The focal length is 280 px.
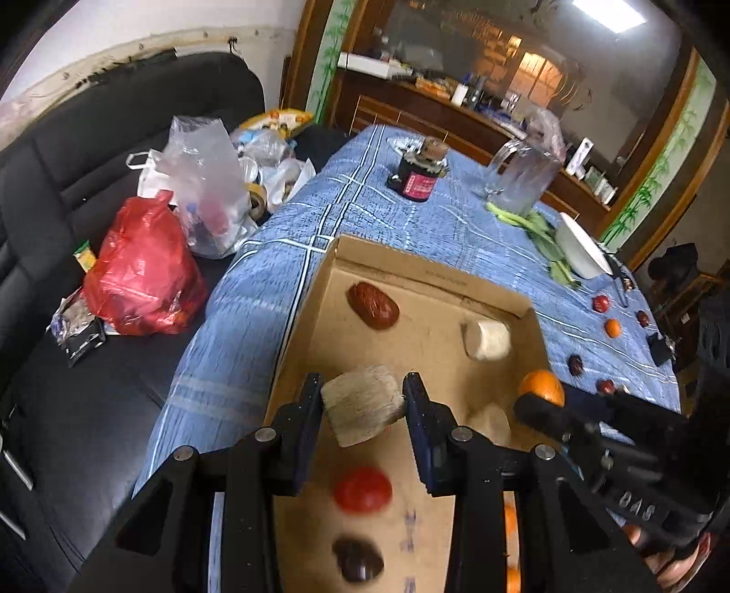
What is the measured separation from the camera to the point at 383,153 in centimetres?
42.2

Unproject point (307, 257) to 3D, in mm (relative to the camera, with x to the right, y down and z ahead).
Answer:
(-49, -43, 238)

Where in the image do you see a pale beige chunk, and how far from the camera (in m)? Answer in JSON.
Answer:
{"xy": [363, 405], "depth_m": 0.106}

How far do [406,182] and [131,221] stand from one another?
1.530 ft

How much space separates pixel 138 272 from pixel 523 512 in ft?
1.81

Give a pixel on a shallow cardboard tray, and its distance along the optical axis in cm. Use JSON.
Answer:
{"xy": [429, 274], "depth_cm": 23.9}

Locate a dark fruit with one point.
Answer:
(358,559)

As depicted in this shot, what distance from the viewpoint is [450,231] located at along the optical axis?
12.98 inches

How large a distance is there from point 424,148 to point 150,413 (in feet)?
2.06

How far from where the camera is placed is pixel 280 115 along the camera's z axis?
920mm

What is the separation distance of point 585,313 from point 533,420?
1.098 feet

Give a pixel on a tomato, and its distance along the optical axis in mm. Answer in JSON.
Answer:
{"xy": [363, 489], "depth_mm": 126}

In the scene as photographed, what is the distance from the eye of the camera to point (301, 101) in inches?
43.38

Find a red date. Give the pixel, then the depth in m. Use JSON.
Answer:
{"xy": [372, 307], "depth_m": 0.207}

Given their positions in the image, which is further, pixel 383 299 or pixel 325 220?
pixel 325 220

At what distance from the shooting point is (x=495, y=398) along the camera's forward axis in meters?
0.21

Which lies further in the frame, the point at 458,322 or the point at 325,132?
the point at 325,132

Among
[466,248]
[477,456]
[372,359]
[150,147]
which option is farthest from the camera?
[150,147]

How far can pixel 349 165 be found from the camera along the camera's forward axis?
0.36m

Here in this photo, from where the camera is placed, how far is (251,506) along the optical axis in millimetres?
50

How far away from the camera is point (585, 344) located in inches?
11.59

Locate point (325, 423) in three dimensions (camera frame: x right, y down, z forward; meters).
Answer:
(-0.024, 0.074, 0.167)
